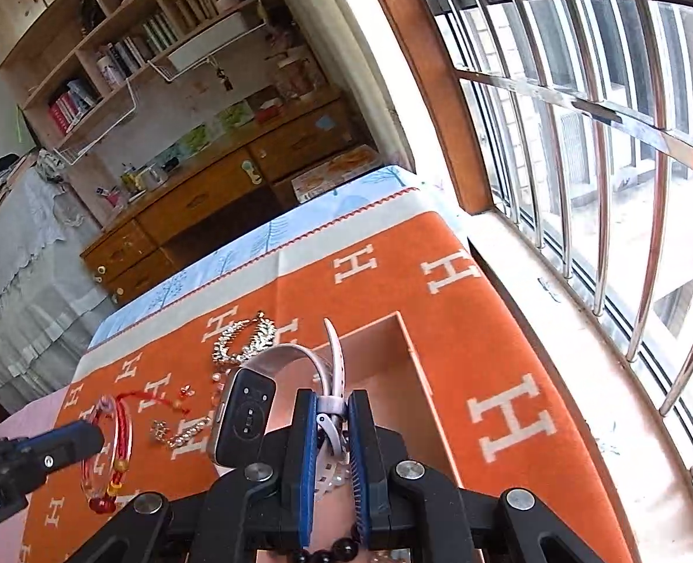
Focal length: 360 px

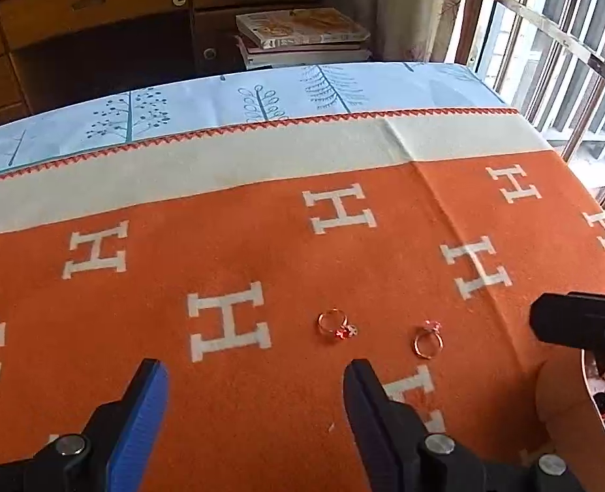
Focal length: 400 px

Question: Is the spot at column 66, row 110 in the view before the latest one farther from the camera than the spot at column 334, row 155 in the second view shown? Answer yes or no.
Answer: yes

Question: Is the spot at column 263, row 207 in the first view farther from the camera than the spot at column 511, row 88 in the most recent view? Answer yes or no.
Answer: yes

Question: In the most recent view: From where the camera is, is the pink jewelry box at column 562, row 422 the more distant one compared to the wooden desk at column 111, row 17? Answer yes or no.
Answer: no

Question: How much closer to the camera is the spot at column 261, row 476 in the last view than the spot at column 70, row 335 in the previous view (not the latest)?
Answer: 43.0 inches

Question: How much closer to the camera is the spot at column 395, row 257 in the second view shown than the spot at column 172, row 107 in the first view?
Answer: 44.5 inches

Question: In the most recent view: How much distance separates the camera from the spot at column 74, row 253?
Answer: 9.9 inches

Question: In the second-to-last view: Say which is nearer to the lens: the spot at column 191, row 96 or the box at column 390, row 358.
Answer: the box at column 390, row 358

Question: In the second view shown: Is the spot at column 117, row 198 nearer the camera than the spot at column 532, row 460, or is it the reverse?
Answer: the spot at column 532, row 460

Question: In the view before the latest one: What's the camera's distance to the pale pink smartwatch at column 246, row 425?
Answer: 4.6 inches

